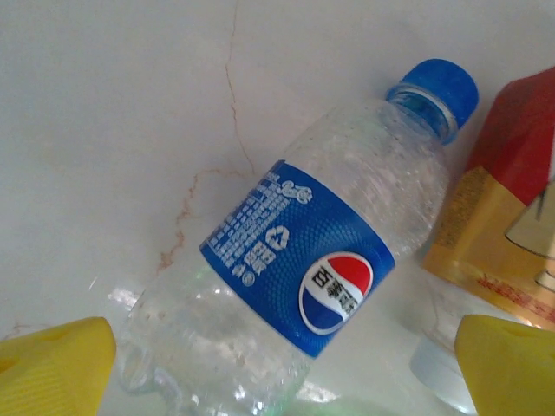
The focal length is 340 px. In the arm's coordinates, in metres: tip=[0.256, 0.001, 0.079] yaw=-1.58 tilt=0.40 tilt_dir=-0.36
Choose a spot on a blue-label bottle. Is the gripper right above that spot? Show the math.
Blue-label bottle: pixel (303, 287)
Spot straight below the gripper: (281, 328)
Error right in the picture ≈ 0.007 m
Error up in the picture ≈ 0.011 m
Picture right, in the arm's axes = (cos(yaw), sin(yaw)) = (cos(-1.58), sin(-1.58)) = (-0.009, -1.000)
Picture up, in the arm's axes = (-sin(yaw), cos(yaw)) = (1.000, -0.009)
Move = error right * picture right + error up * picture up = 0.007 * (-0.009, -1.000) + 0.011 * (1.000, -0.009) = (0.011, -0.007) m
New position = tip + move = (0.256, 0.001) + (0.011, -0.007) = (0.267, -0.006) m
Length of the move = sqrt(0.011^2 + (-0.007)^2) = 0.013 m
Lined up (within 0.02 m)? 0.013 < 0.02, so yes
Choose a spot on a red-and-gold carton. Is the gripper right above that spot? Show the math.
Red-and-gold carton: pixel (503, 191)
Spot straight below the gripper: (281, 328)
Error right in the picture ≈ 0.082 m
Error up in the picture ≈ 0.037 m
Picture right, in the arm's axes = (cos(yaw), sin(yaw)) = (cos(-1.58), sin(-1.58)) = (-0.009, -1.000)
Picture up, in the arm's axes = (-sin(yaw), cos(yaw)) = (1.000, -0.009)
Move = error right * picture right + error up * picture up = 0.082 * (-0.009, -1.000) + 0.037 * (1.000, -0.009) = (0.036, -0.082) m
New position = tip + move = (0.256, 0.001) + (0.036, -0.082) = (0.292, -0.081) m
Length of the move = sqrt(0.036^2 + (-0.082)^2) = 0.090 m
Lined up (within 0.02 m)? 0.090 >= 0.02, so no
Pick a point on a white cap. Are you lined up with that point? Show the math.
White cap: pixel (434, 375)
Spot straight below the gripper: (281, 328)
Error right in the picture ≈ 0.061 m
Error up in the picture ≈ -0.034 m
Picture right, in the arm's axes = (cos(yaw), sin(yaw)) = (cos(-1.58), sin(-1.58)) = (-0.009, -1.000)
Picture up, in the arm's axes = (-sin(yaw), cos(yaw)) = (1.000, -0.009)
Move = error right * picture right + error up * picture up = 0.061 * (-0.009, -1.000) + (-0.034) * (1.000, -0.009) = (-0.035, -0.061) m
New position = tip + move = (0.256, 0.001) + (-0.035, -0.061) = (0.221, -0.060) m
Length of the move = sqrt((-0.035)^2 + (-0.061)^2) = 0.070 m
Lined up (within 0.02 m)? 0.070 >= 0.02, so no
